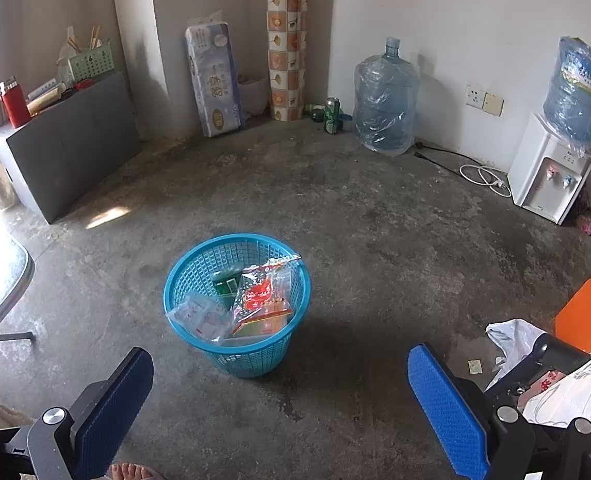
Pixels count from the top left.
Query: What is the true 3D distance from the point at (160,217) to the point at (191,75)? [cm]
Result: I get 72 cm.
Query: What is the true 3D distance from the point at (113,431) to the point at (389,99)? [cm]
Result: I get 134 cm.
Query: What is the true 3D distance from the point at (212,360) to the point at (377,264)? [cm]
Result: I get 51 cm.
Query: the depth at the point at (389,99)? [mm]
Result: About 1175 mm.
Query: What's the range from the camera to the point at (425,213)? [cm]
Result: The camera is 104 cm from the point at (425,213).
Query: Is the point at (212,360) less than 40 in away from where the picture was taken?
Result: Yes
